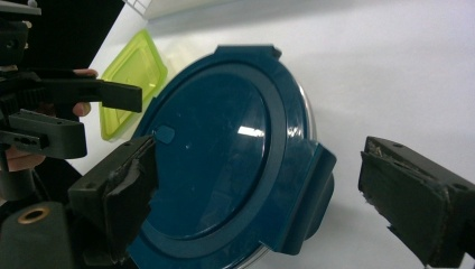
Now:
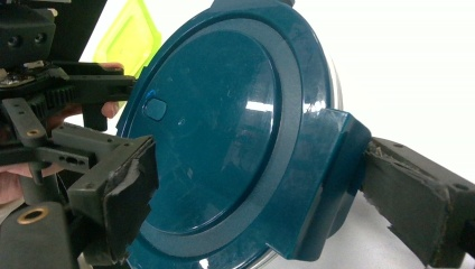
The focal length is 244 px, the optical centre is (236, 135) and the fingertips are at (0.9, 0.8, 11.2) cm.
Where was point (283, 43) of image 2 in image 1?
[273, 87]
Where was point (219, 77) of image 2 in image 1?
[220, 111]
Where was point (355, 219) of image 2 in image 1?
[329, 229]
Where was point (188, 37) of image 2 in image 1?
[194, 76]
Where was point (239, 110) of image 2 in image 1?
[237, 138]
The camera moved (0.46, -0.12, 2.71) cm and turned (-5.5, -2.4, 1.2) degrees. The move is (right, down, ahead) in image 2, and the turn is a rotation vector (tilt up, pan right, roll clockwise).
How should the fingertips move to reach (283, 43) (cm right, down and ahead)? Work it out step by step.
In image 1: (273, 87)
Lens distortion: small
Without the rotation = (273, 87) rotated by (5.5, 2.4, -1.2) degrees = (283, 61)
Disparity in y = 61 - 43 = 18 px
Pixels from centre = 61 - 135 = -74 px
Depth = (focal length * move down - pixels from centre * move ahead) / disparity = (244 * (-0.12) - (-74) * 2.71) / 18 = (-29.28 - (-200.54)) / 18 = 171.26 / 18 = 9.5 cm
Right of the camera = (x - centre x) * depth / focal length = (283 - 236) * 9.5 / 244 = 1.8 cm
Down from the camera = (y - centre y) * depth / focal length = (43 - 135) * 9.5 / 244 = -3.6 cm
Offset = (right, down, depth) - fingertips = (1.8, -3.6, 9.5) - (0.9, 0.8, 11.2) = (0.9, -4.4, -1.7) cm
Would closing now pinch that exact spot? no
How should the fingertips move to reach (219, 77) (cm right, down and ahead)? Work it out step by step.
In image 1: (220, 111)
Lens distortion: small, but the point shifts too little to triangulate reliably
Depth: about 11.6 cm
Right of the camera = (x - centre x) * depth / focal length = (219 - 236) * 11.6 / 244 = -0.8 cm
Down from the camera = (y - centre y) * depth / focal length = (77 - 135) * 11.6 / 244 = -2.8 cm
Offset = (right, down, depth) - fingertips = (-0.8, -2.8, 11.6) - (0.9, 0.8, 11.2) = (-1.7, -3.6, 0.4) cm
Would closing now pinch that exact spot? no
